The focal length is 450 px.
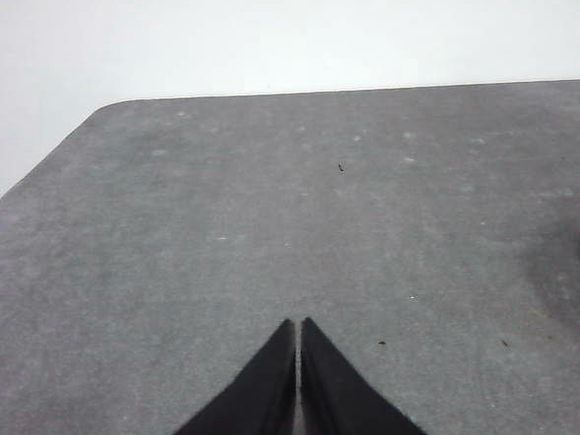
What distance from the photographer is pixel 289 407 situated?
0.336 ft

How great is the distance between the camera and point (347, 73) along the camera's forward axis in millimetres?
694

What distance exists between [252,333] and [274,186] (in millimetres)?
197

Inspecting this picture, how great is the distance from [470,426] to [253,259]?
0.187m

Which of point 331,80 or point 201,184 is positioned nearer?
point 201,184

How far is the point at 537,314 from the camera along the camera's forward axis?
28.4 centimetres

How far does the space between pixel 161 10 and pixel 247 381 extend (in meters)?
0.665

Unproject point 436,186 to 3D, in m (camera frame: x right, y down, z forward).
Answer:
(0.143, -0.030, 0.433)

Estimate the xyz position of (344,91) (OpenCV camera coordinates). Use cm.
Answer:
(8.5, -19.9, 70.5)

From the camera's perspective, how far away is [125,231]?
1.278 feet

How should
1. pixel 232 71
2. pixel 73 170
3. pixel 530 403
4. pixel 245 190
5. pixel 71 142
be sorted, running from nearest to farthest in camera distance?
pixel 530 403
pixel 245 190
pixel 73 170
pixel 71 142
pixel 232 71

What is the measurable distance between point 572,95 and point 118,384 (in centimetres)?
69.4

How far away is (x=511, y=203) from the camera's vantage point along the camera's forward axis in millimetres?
400

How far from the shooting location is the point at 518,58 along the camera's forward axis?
69.1cm

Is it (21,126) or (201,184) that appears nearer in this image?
(201,184)

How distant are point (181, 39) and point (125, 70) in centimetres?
9.8

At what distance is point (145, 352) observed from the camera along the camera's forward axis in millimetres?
272

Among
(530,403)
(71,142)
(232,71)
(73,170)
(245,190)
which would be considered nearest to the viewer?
(530,403)

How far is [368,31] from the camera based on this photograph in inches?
26.17

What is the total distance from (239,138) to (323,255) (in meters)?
0.266

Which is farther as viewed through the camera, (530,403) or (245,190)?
(245,190)

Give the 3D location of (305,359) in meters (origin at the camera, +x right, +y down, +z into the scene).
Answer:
(0.004, 0.032, 0.100)

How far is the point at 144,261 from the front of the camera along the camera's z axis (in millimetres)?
351
